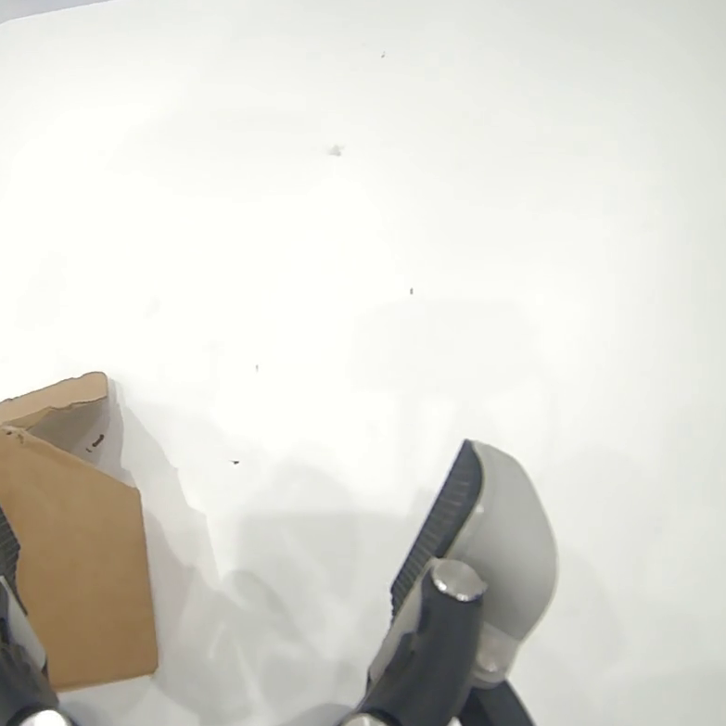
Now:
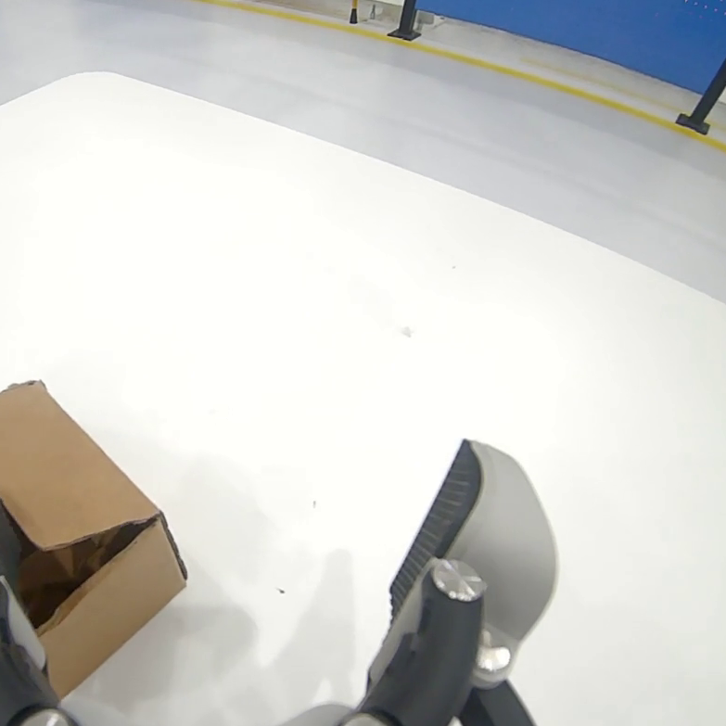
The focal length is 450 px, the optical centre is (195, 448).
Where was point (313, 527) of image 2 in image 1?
[261, 394]
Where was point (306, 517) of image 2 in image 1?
[252, 388]
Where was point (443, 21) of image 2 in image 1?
out of view
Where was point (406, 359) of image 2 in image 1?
[341, 183]
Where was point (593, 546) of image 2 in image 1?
[589, 315]
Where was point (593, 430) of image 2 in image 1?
[579, 180]
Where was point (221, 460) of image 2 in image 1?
[164, 360]
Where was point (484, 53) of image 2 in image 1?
out of view
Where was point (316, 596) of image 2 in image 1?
[272, 461]
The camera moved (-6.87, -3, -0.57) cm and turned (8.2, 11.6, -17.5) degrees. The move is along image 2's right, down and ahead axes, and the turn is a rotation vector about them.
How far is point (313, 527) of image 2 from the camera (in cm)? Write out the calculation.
In image 1: (261, 394)
Lens distortion: small
Corrected for the turn = (261, 394) rotated by (-8.2, -11.6, 17.5) degrees = (174, 466)
Disparity in x = 174 - 313 = -139 px
Pixels from centre = 174 - 195 = -21 px
Depth = (focal length · move right - pixels from centre · move ahead) / disparity = (450 · (-6.87) - (-21) · (-0.57)) / (-139) = (-3091.5 - 11.97) / (-139) = -3103.47 / (-139) = 22.3 cm
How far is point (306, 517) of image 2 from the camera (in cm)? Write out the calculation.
In image 1: (252, 388)
Lens distortion: small
Corrected for the turn = (252, 388) rotated by (-8.2, -11.6, 17.5) degrees = (167, 458)
Disparity in x = 167 - 306 = -139 px
Pixels from centre = 167 - 195 = -28 px
Depth = (focal length · move right - pixels from centre · move ahead) / disparity = (450 · (-6.87) - (-28) · (-0.57)) / (-139) = (-3091.5 - 15.96) / (-139) = -3107.46 / (-139) = 22.4 cm
